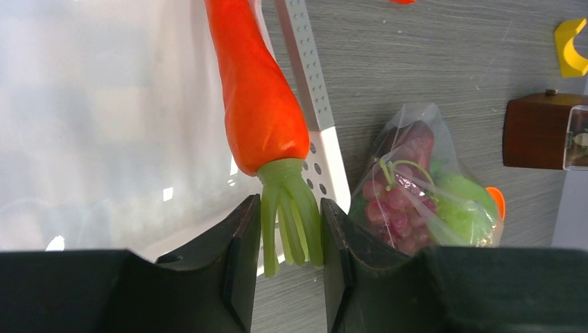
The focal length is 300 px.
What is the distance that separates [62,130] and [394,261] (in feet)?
0.682

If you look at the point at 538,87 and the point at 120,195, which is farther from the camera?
the point at 538,87

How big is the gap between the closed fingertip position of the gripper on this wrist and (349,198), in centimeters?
5.9

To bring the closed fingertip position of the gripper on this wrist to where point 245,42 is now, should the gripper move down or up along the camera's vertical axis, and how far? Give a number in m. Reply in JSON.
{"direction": "up", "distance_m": 0.081}

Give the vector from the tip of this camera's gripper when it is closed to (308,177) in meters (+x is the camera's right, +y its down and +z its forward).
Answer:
(0.013, -0.011, 0.061)

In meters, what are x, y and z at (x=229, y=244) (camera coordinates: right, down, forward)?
(-0.019, 0.023, 0.087)

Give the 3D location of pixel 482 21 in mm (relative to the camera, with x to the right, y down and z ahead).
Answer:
(219, -168, 344)

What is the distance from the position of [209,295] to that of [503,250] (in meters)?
0.052

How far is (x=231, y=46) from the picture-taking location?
151mm

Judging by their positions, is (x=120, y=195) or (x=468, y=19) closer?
(x=120, y=195)

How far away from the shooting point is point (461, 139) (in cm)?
36.9

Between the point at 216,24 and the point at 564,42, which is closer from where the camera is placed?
the point at 216,24

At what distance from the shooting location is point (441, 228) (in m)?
0.243

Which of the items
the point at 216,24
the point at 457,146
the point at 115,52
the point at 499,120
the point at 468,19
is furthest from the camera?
the point at 499,120

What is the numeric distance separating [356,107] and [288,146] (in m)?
0.166

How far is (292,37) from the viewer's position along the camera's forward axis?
0.159 metres

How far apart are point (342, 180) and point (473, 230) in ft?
0.501

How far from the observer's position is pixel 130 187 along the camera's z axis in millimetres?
209

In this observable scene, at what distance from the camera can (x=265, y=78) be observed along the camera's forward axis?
14.6 cm

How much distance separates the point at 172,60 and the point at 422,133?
0.698 ft

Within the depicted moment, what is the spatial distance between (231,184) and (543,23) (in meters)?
0.464

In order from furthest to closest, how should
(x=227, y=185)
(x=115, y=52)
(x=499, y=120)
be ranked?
(x=499, y=120) → (x=227, y=185) → (x=115, y=52)

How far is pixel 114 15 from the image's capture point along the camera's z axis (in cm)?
18.5

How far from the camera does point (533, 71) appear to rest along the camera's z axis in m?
0.411

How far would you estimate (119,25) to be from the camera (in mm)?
187

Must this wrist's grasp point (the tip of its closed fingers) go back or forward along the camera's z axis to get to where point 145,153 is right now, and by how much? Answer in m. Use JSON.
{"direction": "forward", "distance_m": 0.060}

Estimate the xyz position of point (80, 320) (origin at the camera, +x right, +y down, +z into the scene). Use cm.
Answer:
(-2.1, 1.5, 3.0)
